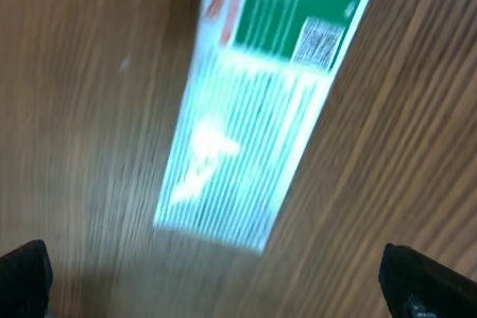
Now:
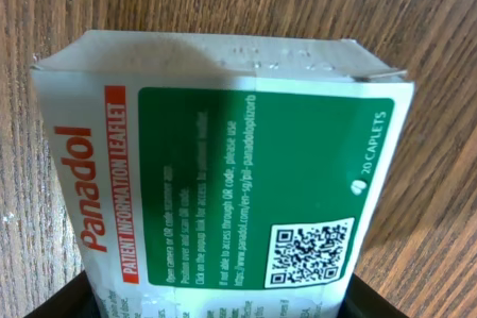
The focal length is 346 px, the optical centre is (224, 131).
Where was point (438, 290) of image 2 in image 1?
[399, 141]
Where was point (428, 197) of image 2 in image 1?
[389, 61]
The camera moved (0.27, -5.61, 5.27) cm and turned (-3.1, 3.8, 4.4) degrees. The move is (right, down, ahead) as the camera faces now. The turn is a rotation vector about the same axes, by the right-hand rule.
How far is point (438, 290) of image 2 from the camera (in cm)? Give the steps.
Same point in image 1: (399, 141)
Lens distortion: small
Without the rotation = (399, 141) rotated by (3.1, -3.8, -4.4) degrees = (371, 110)
Parallax in y = 110 - 290 = -180 px
Pixels from centre = 110 - 131 = -21 px
Depth = (focal length * move down - pixels from centre * move ahead) / parallax = (346 * (-5.61) - (-21) * 5.27) / (-180) = (-1941.06 - (-110.67)) / (-180) = -1830.39 / (-180) = 10.2 cm
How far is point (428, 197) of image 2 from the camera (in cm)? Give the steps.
Same point in image 1: (389, 61)
Lens distortion: small
Without the rotation = (389, 61) rotated by (3.1, -3.8, -4.4) degrees = (357, 32)
Parallax in y = 32 - 197 = -165 px
Pixels from centre = 32 - 131 = -99 px
Depth = (focal length * move down - pixels from centre * move ahead) / parallax = (346 * (-5.61) - (-99) * 5.27) / (-165) = (-1941.06 - (-521.73)) / (-165) = -1419.33 / (-165) = 8.6 cm
